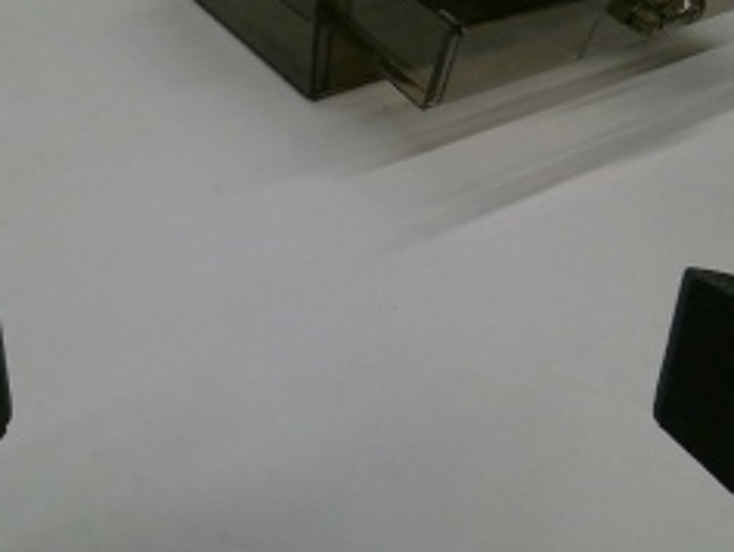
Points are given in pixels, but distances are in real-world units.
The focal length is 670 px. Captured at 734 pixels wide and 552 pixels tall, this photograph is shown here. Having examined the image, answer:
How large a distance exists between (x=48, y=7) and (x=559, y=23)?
243 millimetres

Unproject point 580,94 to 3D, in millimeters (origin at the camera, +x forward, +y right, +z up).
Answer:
(324, 97, 84)

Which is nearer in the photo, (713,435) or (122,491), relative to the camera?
(713,435)

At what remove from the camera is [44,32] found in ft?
0.99

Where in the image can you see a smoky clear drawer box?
(283, 7)

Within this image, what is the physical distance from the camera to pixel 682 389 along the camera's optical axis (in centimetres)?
9.6

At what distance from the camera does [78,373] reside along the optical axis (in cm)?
17.9

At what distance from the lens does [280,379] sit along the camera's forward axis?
18.8cm

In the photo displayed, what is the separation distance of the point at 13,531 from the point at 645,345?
0.19 metres

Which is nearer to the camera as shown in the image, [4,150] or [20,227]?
[20,227]

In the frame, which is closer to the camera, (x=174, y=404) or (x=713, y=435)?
(x=713, y=435)

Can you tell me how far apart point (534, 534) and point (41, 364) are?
138mm

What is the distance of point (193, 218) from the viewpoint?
0.751ft

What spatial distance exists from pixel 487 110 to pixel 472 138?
25 millimetres

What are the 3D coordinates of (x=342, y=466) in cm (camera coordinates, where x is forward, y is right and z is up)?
(17.3, -0.7, -4.9)

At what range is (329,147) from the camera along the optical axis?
269 millimetres

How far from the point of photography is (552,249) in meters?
0.24

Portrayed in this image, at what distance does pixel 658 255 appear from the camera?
0.821ft
